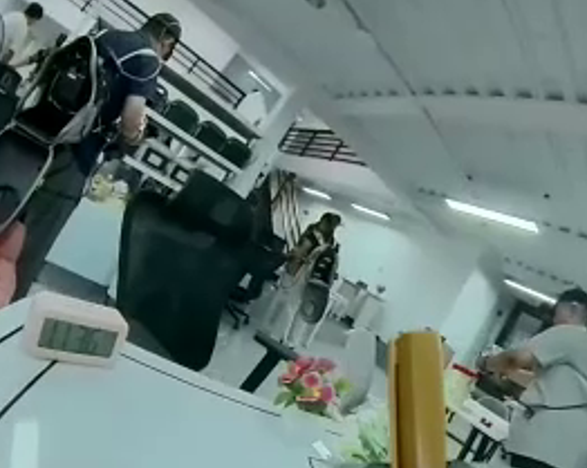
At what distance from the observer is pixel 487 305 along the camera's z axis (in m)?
4.007

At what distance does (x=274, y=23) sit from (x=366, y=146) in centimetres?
192.4

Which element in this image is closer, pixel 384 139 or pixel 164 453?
pixel 164 453

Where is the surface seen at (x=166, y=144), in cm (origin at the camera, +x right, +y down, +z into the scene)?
(-122.4, -86.4, 342.6)

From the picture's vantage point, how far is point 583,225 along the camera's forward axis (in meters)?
2.850

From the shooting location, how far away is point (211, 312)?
1264 mm

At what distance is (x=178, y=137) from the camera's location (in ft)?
10.607

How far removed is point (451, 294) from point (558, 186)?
214.0cm

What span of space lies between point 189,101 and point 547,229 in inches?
166.50

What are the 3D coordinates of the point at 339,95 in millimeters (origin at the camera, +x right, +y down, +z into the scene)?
(491, -1720, 4185)

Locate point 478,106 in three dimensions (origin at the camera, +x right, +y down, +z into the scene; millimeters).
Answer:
(1456, -1150, 2544)

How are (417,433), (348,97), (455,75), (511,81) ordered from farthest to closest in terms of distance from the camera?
(348,97)
(455,75)
(511,81)
(417,433)

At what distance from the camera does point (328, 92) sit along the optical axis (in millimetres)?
4245

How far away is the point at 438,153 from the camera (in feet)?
12.423

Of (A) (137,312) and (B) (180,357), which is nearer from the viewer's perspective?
(A) (137,312)

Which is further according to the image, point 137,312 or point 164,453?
point 137,312

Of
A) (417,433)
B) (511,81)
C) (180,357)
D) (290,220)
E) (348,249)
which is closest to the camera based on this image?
(417,433)

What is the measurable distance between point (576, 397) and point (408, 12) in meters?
2.706

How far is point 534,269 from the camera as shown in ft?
14.043

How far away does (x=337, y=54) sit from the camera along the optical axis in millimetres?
3376

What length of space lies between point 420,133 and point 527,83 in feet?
5.391

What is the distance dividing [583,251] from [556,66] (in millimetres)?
2758

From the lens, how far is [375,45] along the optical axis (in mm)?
2775
